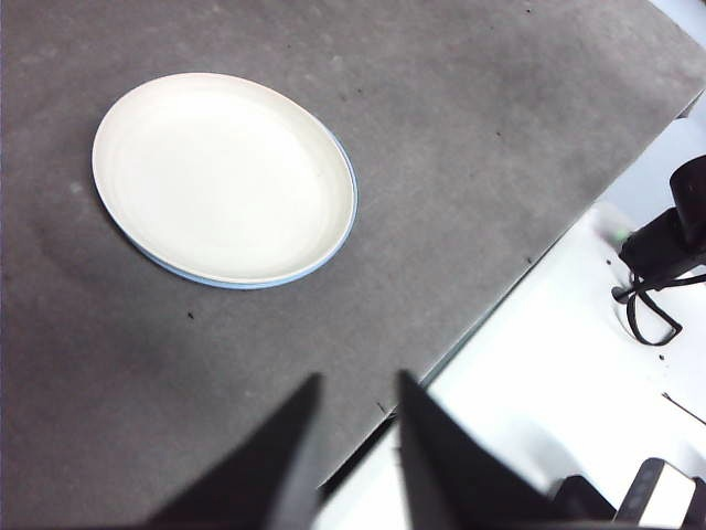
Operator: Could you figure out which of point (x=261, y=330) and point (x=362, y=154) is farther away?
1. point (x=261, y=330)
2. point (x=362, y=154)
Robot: 2.
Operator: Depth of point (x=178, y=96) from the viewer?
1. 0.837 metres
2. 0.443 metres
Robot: 2.
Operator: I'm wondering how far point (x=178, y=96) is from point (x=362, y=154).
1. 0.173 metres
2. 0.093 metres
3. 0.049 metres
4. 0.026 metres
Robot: 1.
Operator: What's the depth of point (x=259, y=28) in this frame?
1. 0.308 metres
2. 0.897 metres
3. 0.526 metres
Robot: 3.
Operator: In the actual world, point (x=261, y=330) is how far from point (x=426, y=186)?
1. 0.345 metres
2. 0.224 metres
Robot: 2.
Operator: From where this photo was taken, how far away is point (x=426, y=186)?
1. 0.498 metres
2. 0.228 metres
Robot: 1.
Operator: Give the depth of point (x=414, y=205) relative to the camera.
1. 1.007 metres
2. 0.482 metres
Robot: 2.
